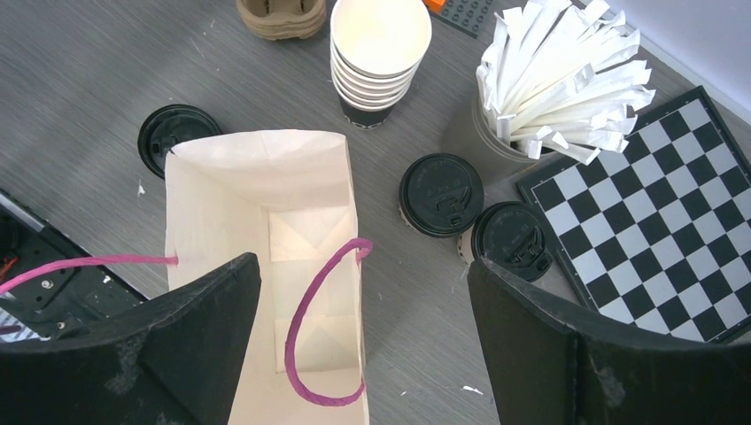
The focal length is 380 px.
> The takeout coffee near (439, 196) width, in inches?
The takeout coffee near (439, 196): about 3.5 in.
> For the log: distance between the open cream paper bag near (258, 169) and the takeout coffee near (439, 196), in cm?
~19.5 cm
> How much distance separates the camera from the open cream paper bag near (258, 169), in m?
Somewhere near 0.281 m.
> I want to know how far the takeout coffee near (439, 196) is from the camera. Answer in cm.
39.9 cm or so.
